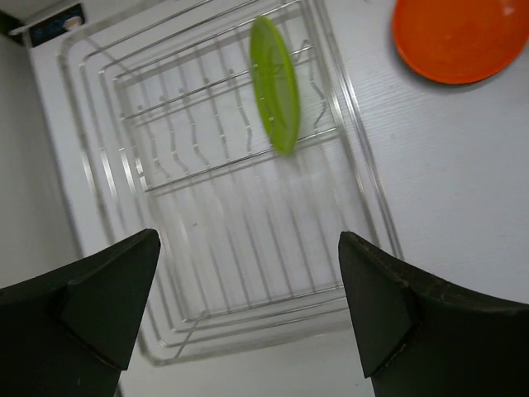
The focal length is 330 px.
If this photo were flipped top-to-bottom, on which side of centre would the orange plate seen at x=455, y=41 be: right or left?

Right.

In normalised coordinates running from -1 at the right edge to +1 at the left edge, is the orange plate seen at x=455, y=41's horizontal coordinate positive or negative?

Negative.

